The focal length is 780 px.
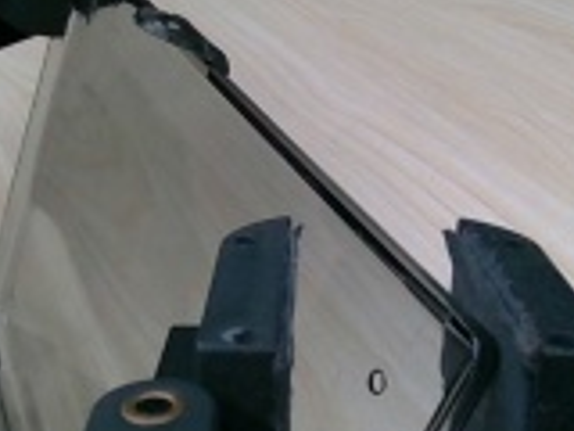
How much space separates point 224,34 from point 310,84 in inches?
3.98

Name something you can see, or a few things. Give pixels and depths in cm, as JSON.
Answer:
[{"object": "lid", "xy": [148, 188], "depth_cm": 17.9}]

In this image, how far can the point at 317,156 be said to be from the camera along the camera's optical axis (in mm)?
375

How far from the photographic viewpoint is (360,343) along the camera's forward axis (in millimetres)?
91

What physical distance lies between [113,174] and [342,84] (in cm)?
24.8

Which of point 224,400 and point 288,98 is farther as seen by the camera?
point 288,98

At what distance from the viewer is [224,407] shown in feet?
0.242

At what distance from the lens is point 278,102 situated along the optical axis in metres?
0.423

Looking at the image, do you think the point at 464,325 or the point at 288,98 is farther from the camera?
the point at 288,98

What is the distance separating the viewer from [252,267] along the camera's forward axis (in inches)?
3.49

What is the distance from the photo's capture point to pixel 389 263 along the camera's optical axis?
9.1 cm

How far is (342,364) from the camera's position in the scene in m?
0.093

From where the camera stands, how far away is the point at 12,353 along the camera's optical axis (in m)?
0.250

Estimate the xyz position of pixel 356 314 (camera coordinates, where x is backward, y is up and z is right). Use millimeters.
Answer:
(-93, -12, 8)

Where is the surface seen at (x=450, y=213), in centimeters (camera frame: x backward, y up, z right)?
(-32.4, 0.1, 6.8)

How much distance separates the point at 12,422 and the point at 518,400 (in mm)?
205

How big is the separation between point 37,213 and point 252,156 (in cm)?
12.7

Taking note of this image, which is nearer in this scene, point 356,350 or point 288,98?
point 356,350
